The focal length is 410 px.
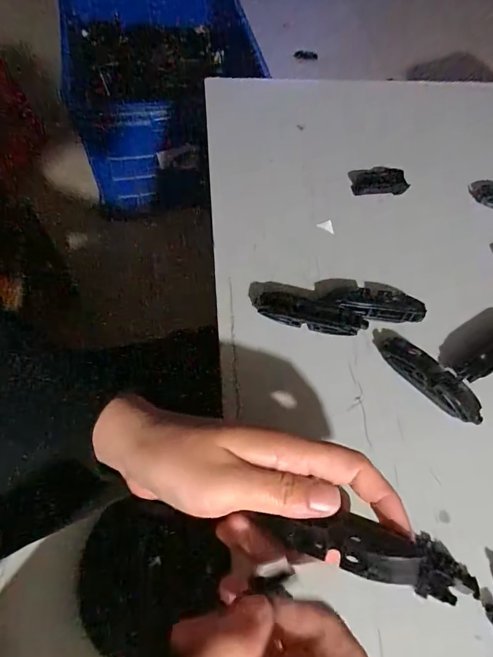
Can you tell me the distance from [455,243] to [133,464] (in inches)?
12.74

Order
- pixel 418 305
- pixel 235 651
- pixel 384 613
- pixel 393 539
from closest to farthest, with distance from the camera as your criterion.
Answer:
pixel 235 651 → pixel 393 539 → pixel 384 613 → pixel 418 305

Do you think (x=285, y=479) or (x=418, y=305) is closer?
(x=285, y=479)

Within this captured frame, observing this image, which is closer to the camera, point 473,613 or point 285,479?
point 285,479

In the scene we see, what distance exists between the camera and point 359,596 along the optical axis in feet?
0.746

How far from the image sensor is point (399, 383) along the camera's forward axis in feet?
0.929

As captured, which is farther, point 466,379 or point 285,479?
point 466,379

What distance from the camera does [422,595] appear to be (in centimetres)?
23.3

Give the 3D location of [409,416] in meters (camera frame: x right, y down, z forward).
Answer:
(0.111, 0.060, 0.277)

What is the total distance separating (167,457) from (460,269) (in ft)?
1.019

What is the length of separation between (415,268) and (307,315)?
147 millimetres

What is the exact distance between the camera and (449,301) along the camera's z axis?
374 millimetres

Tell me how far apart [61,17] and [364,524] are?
0.246m

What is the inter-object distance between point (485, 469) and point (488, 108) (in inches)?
15.62

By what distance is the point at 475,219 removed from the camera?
0.360 m

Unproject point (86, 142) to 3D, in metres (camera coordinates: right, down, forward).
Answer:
(-0.097, -0.113, 0.246)

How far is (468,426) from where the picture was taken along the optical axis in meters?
0.275

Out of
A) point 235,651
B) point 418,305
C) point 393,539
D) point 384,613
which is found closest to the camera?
point 235,651

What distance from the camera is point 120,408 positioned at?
20.6cm

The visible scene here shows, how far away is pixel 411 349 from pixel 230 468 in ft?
0.546

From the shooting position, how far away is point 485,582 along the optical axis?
0.239m

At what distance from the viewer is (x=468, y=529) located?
252mm

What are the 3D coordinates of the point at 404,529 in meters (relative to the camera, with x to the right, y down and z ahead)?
(0.073, 0.093, 0.189)
